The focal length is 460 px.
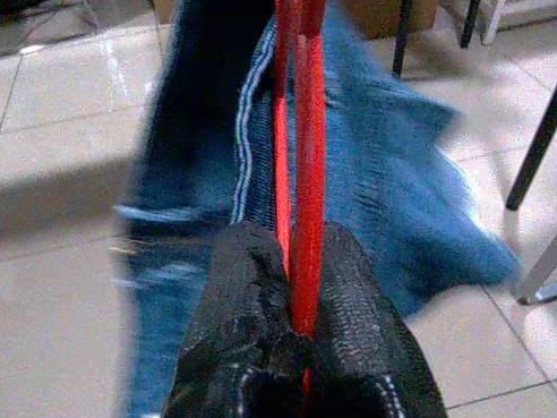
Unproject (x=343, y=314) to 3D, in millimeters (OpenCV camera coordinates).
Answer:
(9, 15, 64)

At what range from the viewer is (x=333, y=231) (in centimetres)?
8.4

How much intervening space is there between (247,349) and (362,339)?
15 millimetres

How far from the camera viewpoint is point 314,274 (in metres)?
0.065

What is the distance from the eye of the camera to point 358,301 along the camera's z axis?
65mm

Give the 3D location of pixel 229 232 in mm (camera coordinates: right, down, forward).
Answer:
(-10, 4, 86)

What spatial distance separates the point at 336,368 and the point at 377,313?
0.010 metres

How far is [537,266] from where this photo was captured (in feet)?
2.671

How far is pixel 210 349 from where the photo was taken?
60mm

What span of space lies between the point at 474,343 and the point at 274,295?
0.864 m

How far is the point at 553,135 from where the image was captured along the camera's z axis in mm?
899

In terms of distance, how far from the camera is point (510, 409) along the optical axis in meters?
0.751

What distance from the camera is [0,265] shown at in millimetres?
963
